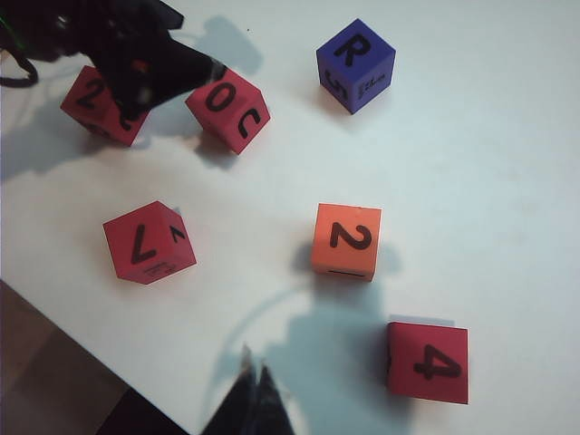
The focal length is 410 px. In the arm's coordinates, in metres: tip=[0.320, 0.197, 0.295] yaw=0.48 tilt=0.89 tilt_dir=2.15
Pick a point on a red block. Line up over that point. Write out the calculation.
Red block: at (148, 240)
Going straight down, the gripper lands at: (324, 366)
Offset right in the picture ≈ -0.142 m
Offset up in the picture ≈ 0.094 m
Picture right, in the arm's axes = (cos(yaw), sin(yaw)) = (cos(0.48), sin(0.48)) = (0.887, 0.462)
Picture up, in the arm's axes = (-sin(yaw), cos(yaw)) = (-0.462, 0.887)
Move = offset right · picture right + offset up · picture up = -0.142 · (0.887, 0.462) + 0.094 · (-0.462, 0.887) = (-0.169, 0.018) m
Goal = tip + move = (0.320, 0.197) + (-0.169, 0.018) = (0.151, 0.215) m
Length of the move = √((-0.169)² + 0.018²) = 0.170 m
Lined up before moving (within 0.02 m)? 0.170 ≥ 0.02, so no
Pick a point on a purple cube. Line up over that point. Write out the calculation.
Purple cube: at (355, 61)
Going straight down, the gripper lands at: (324, 366)
Offset right in the picture ≈ 0.032 m
Offset up in the picture ≈ 0.254 m
Picture right, in the arm's axes = (cos(yaw), sin(yaw)) = (cos(0.48), sin(0.48)) = (0.887, 0.462)
Picture up, in the arm's axes = (-sin(yaw), cos(yaw)) = (-0.462, 0.887)
Move = offset right · picture right + offset up · picture up = 0.032 · (0.887, 0.462) + 0.254 · (-0.462, 0.887) = (-0.089, 0.240) m
Goal = tip + move = (0.320, 0.197) + (-0.089, 0.240) = (0.231, 0.437) m
Length of the move = √((-0.089)² + 0.240²) = 0.256 m
Lined up before moving (within 0.02 m)? 0.256 ≥ 0.02, so no
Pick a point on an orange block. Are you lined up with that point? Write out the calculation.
Orange block: at (345, 245)
Going straight down, the gripper lands at: (324, 366)
Offset right in the picture ≈ 0.020 m
Offset up in the picture ≈ 0.089 m
Picture right, in the arm's axes = (cos(yaw), sin(yaw)) = (cos(0.48), sin(0.48)) = (0.887, 0.462)
Picture up, in the arm's axes = (-sin(yaw), cos(yaw)) = (-0.462, 0.887)
Move = offset right · picture right + offset up · picture up = 0.020 · (0.887, 0.462) + 0.089 · (-0.462, 0.887) = (-0.023, 0.088) m
Goal = tip + move = (0.320, 0.197) + (-0.023, 0.088) = (0.297, 0.285) m
Length of the move = √((-0.023)² + 0.088²) = 0.091 m
Lined up (within 0.02 m)? 0.091 ≥ 0.02, so no
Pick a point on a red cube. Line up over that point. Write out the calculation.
Red cube: at (89, 103)
Going straight down, the gripper lands at: (324, 366)
Offset right in the picture ≈ -0.215 m
Offset up in the picture ≈ 0.226 m
Picture right, in the arm's axes = (cos(yaw), sin(yaw)) = (cos(0.48), sin(0.48)) = (0.887, 0.462)
Picture up, in the arm's axes = (-sin(yaw), cos(yaw)) = (-0.462, 0.887)
Move = offset right · picture right + offset up · picture up = -0.215 · (0.887, 0.462) + 0.226 · (-0.462, 0.887) = (-0.295, 0.101) m
Goal = tip + move = (0.320, 0.197) + (-0.295, 0.101) = (0.025, 0.298) m
Length of the move = √((-0.295)² + 0.101²) = 0.312 m
Lined up before moving (within 0.02 m)? 0.312 ≥ 0.02, so no
